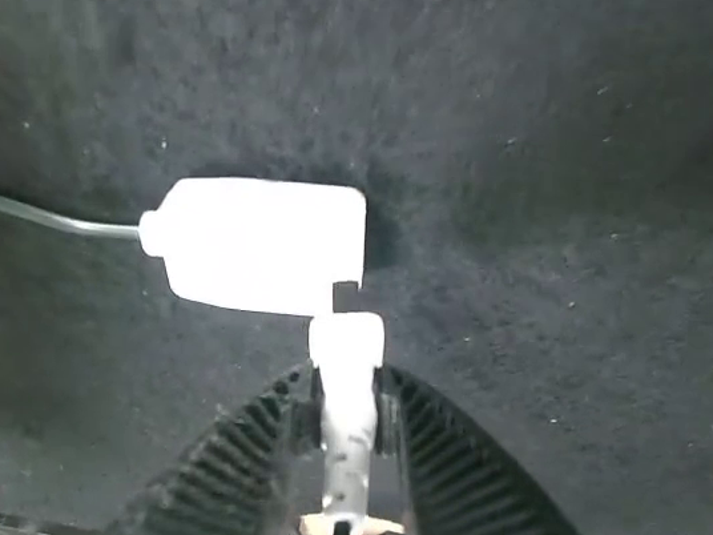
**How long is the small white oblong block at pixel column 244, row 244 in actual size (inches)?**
2.2 in

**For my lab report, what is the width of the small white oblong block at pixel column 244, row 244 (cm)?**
3.3 cm

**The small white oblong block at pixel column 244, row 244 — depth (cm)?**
14.4 cm

